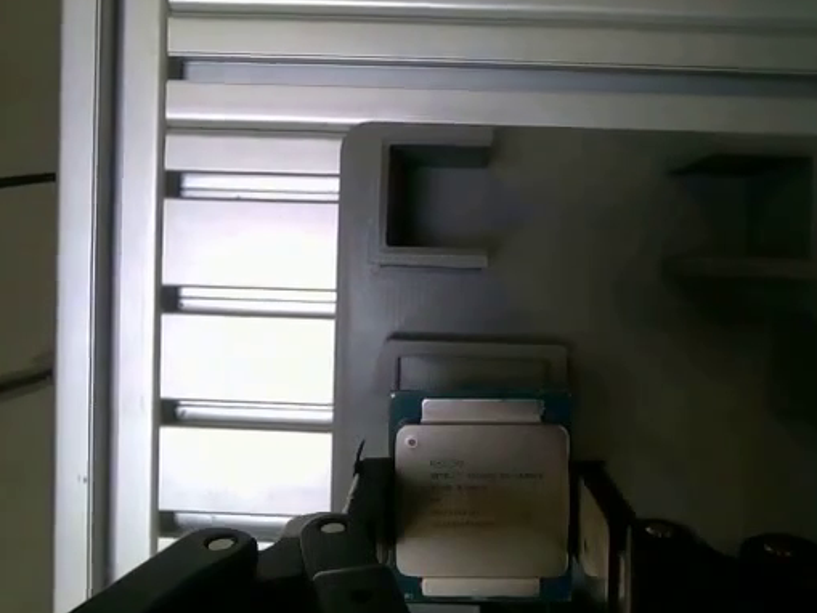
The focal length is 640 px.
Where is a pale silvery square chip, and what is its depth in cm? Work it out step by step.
Location: (482, 490)
Edges: (395, 500), (569, 500)
Size in pixels = 569 - 395 = 174 px
Physical size ≈ 4.2 cm
Depth = focal length × physical size / size in pixels = 640 × 4.2 / 174 = 15.4 cm
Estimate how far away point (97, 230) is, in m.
0.218
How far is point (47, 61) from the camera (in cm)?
101.8
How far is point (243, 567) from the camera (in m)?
0.102
